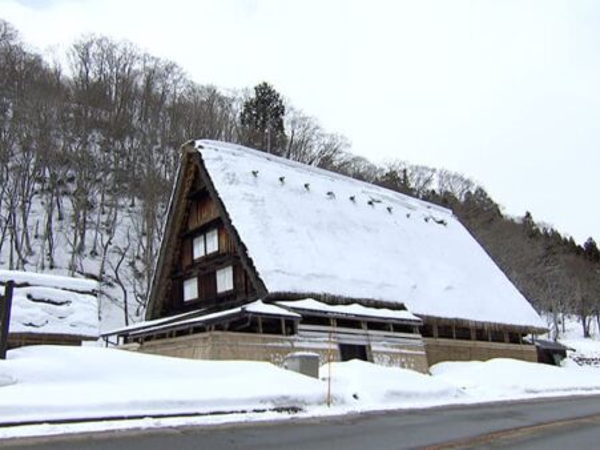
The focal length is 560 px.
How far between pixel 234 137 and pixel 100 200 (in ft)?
37.8

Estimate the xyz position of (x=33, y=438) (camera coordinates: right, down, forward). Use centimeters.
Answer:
(-346, 278, 708)

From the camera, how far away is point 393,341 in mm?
22319

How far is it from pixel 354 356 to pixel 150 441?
14.8 m

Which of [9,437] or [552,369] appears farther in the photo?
[552,369]

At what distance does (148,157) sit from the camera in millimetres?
38212

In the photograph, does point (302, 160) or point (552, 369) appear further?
point (302, 160)

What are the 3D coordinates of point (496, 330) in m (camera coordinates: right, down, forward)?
(10.01, 5.39, 28.87)

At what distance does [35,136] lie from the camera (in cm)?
3437

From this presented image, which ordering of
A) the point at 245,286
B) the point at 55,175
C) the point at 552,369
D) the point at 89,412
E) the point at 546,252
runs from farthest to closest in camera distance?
the point at 546,252, the point at 55,175, the point at 552,369, the point at 245,286, the point at 89,412

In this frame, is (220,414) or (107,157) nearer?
(220,414)

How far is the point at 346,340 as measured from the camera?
21002 millimetres

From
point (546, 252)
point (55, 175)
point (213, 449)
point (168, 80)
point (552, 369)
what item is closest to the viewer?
point (213, 449)

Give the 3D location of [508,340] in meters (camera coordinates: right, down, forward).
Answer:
(11.04, 6.10, 30.05)

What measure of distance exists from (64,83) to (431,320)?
32528 mm

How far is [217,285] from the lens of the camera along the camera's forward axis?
23.9 metres

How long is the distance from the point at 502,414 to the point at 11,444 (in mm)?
10163

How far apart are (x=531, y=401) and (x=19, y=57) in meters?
38.7

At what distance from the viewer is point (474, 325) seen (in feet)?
87.5

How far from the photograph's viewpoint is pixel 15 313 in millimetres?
13502

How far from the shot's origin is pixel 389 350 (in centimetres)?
2204

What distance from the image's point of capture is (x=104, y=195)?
40.1 meters

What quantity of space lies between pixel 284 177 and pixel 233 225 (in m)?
6.14
